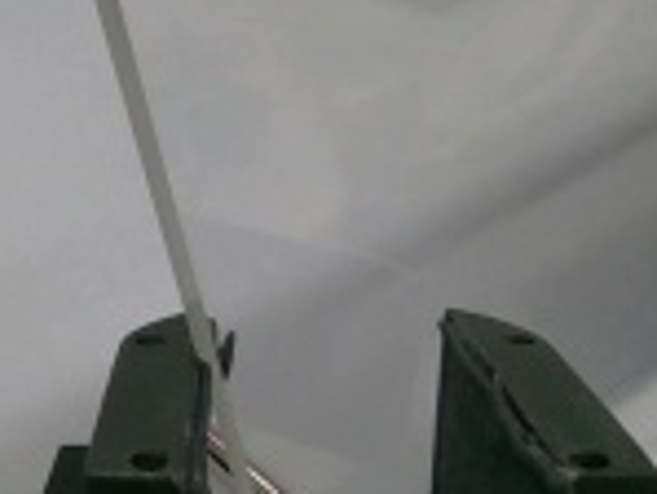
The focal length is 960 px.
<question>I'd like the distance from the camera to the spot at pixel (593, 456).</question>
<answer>81 mm from the camera.</answer>
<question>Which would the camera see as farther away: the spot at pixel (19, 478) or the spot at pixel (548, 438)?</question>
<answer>The spot at pixel (19, 478) is more distant.</answer>
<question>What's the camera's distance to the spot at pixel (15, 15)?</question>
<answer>Depth: 227 mm.</answer>
